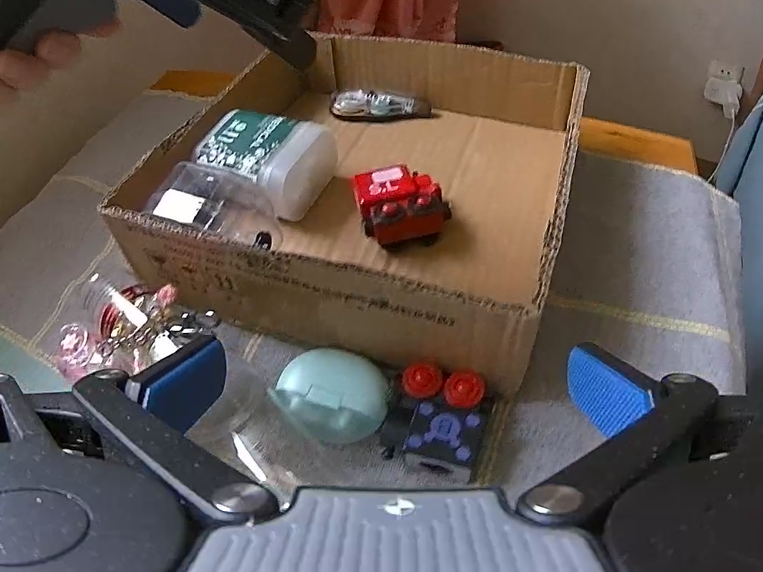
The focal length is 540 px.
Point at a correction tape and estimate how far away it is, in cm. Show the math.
Pixel: (378, 106)
Edge pixels: (331, 104), (431, 108)
Span in the image = sqrt((431 - 331)^2 + (108 - 104)^2) = 100 px
Actual span: about 8.4 cm
Distance from the camera = focal length * actual span / span in the image = 540 * 8.4 / 100 = 45.4 cm
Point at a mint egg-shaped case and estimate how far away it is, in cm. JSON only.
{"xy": [328, 406], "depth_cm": 25.2}
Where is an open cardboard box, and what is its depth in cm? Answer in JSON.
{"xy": [346, 292], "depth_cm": 24.4}
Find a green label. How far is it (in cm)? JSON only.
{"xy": [262, 153], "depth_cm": 33.2}
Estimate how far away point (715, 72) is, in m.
1.035
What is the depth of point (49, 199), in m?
0.398
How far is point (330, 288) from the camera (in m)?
0.246
